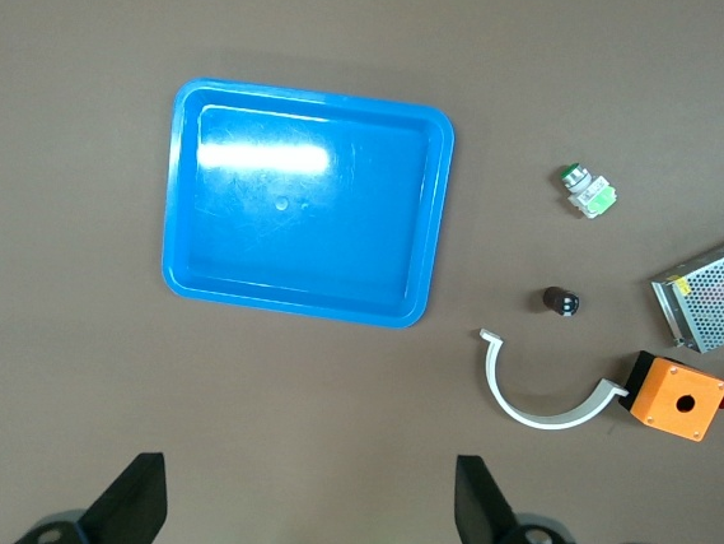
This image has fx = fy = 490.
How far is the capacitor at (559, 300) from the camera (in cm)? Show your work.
Physical size ~ 4.6 cm
Endpoints: (543, 292), (577, 309)
Apparent size = sqrt((577 - 543)**2 + (309 - 292)**2) = 38 px
Distance from the camera = focal length * physical size / apparent size = 490 * 4.6 / 38 = 59.3 cm
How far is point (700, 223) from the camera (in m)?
0.591
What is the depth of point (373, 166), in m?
0.600
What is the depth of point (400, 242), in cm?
61.5
